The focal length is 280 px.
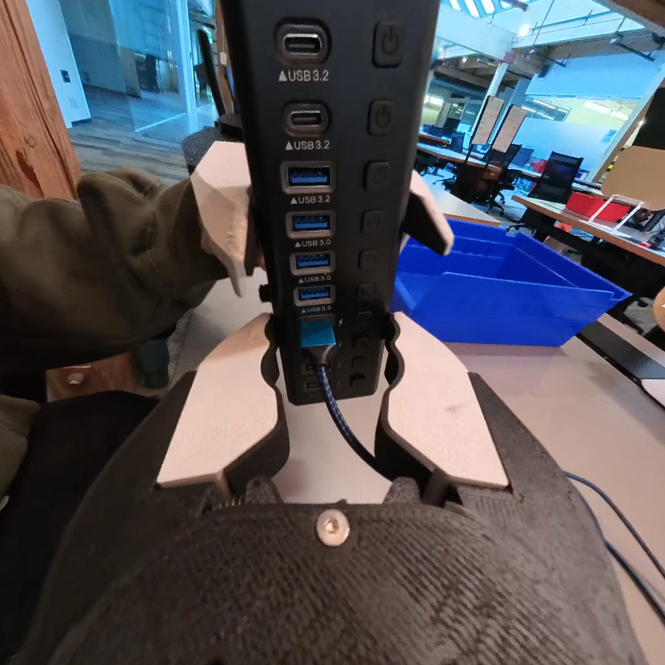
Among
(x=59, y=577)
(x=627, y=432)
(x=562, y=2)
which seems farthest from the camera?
(x=562, y=2)

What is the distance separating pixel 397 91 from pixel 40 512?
0.29 meters

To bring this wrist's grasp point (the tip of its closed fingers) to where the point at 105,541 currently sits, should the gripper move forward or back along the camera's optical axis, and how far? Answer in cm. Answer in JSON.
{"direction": "back", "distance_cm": 9.3}

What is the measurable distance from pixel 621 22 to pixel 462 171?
4815 mm

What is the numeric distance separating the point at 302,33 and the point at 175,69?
6601mm

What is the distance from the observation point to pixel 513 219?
15.859ft

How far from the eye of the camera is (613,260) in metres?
1.50

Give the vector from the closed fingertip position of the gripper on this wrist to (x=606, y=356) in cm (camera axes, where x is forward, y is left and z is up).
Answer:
(29.1, -42.8, -4.5)

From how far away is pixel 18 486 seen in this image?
0.597 ft

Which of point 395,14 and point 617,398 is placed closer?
point 395,14

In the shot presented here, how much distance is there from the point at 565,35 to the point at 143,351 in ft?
26.47

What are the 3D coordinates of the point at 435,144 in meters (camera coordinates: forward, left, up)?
(3.977, -1.464, 2.678)

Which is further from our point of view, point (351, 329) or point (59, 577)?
point (351, 329)

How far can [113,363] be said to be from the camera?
83.6cm

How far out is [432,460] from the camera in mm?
65

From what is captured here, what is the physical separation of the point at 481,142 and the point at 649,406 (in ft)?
9.54

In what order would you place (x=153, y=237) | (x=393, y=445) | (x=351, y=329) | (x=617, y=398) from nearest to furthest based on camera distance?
(x=393, y=445)
(x=351, y=329)
(x=153, y=237)
(x=617, y=398)

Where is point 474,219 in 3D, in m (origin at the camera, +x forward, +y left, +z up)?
(0.779, -0.397, 0.317)

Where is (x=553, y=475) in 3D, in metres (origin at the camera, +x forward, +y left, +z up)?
(0.062, -0.049, -0.032)

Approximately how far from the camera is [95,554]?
4.9cm

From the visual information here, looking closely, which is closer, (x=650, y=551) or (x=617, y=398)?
(x=650, y=551)

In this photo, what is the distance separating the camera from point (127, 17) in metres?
3.80

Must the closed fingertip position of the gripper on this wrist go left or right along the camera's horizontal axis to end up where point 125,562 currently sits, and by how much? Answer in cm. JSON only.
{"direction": "left", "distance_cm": 3.6}

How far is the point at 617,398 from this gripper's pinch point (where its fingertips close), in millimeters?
426

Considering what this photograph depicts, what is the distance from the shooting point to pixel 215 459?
65mm

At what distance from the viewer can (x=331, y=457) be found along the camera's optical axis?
216 mm

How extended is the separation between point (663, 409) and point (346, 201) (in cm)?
51.2
